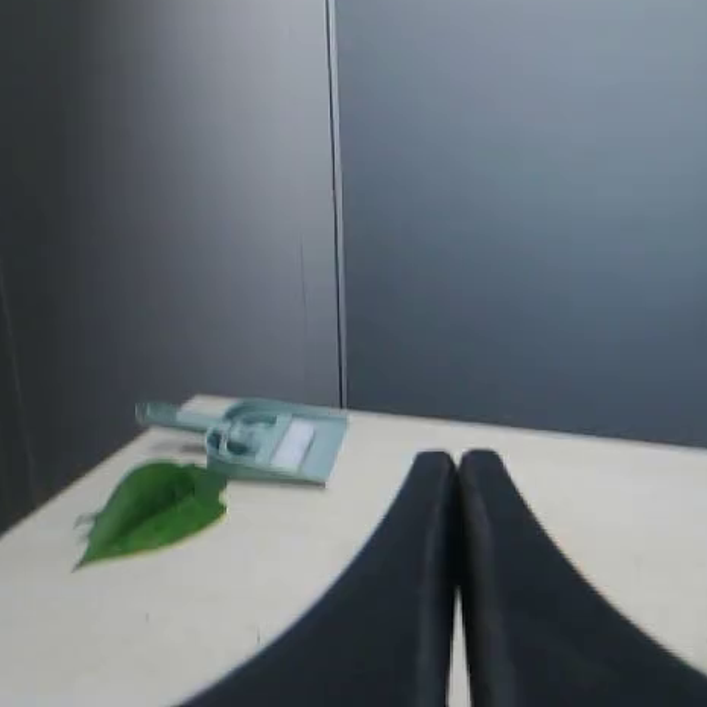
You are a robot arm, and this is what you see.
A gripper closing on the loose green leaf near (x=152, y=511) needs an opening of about 6.4 centimeters.
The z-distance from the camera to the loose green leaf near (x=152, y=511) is 54.6 centimeters.
